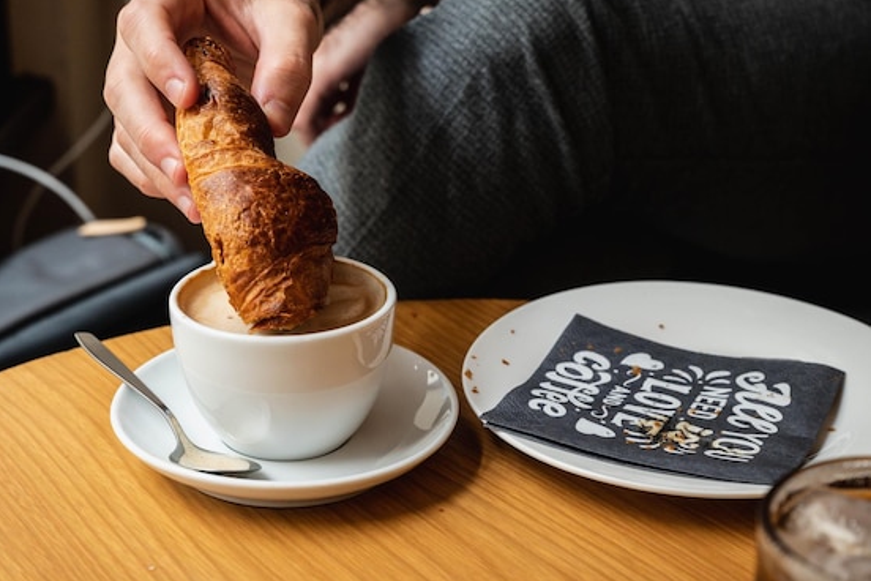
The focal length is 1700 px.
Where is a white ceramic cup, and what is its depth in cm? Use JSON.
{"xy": [286, 378], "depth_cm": 71.9}
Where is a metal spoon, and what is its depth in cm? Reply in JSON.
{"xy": [182, 439], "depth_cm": 75.6}
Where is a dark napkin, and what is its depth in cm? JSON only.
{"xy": [671, 404], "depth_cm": 79.0}
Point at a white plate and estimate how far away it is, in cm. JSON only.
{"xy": [300, 482], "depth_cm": 71.1}
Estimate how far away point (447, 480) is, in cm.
75.2
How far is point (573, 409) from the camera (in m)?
0.777
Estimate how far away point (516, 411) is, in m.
0.767
